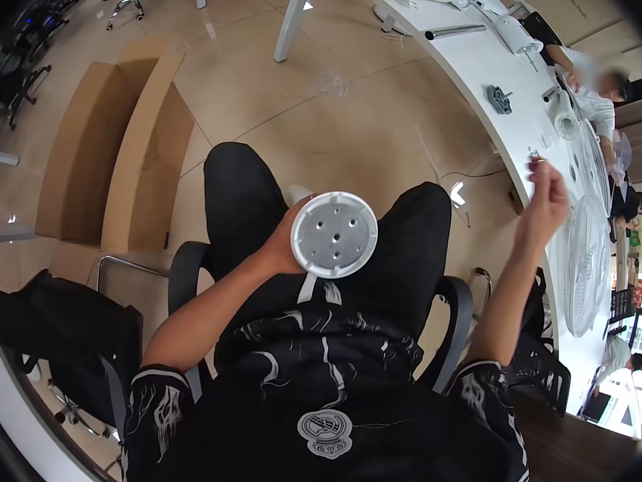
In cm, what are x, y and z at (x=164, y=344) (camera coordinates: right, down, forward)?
(-21.0, 13.7, 26.0)

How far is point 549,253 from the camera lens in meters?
0.42

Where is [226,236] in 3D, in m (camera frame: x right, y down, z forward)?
(-0.182, -0.008, 0.450)

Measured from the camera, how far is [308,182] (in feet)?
3.55

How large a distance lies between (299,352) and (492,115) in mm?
610

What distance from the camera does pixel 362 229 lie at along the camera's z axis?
30.0 centimetres

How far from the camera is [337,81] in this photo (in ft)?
3.67

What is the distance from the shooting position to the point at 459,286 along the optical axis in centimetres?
46.9

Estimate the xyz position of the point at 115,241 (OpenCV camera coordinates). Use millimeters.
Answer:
(-506, 0, 450)

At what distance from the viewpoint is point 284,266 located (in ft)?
1.04

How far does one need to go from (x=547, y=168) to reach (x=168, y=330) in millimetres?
541

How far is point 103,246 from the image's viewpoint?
45.0cm

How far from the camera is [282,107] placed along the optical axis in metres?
1.06

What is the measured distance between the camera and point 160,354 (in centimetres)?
25.3
